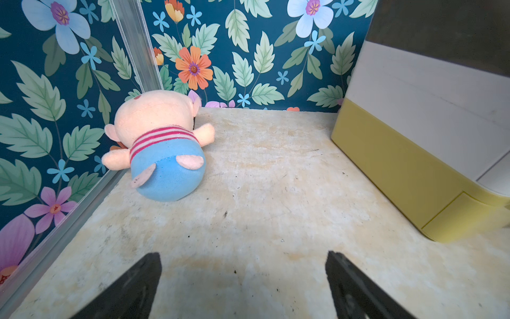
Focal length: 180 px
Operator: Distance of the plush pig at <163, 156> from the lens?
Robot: 19.2 cm.
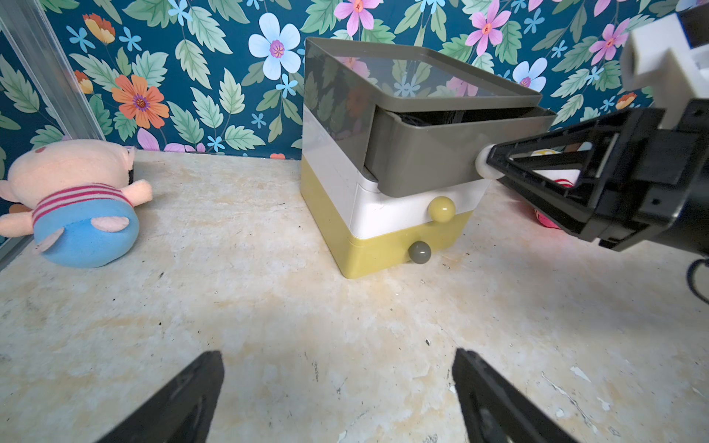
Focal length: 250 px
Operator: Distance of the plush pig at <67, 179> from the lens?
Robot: 27.7 cm.
